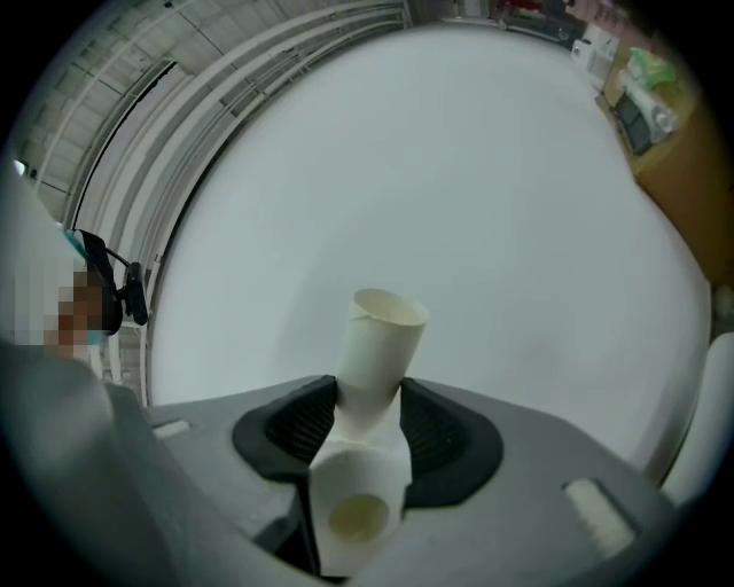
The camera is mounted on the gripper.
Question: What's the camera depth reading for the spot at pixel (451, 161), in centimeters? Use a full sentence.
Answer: The estimated depth of the spot at pixel (451, 161) from the camera is 26.6 cm.

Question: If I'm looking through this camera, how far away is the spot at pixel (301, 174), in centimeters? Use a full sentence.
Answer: The distance between the lens and the spot at pixel (301, 174) is 39.9 cm.

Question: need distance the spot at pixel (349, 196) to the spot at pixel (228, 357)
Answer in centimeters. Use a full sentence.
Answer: Taking depth into account, the spot at pixel (349, 196) and the spot at pixel (228, 357) are 49.4 cm apart.

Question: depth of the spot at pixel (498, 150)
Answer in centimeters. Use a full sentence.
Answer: Seen from the camera, the spot at pixel (498, 150) lies at a depth of 23.7 cm.

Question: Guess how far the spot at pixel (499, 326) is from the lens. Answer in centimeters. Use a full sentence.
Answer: Measured from the camera, the spot at pixel (499, 326) is 20.5 cm away.

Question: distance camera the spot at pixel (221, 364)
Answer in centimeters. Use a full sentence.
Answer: The spot at pixel (221, 364) appears at a camera distance of 37.5 cm.

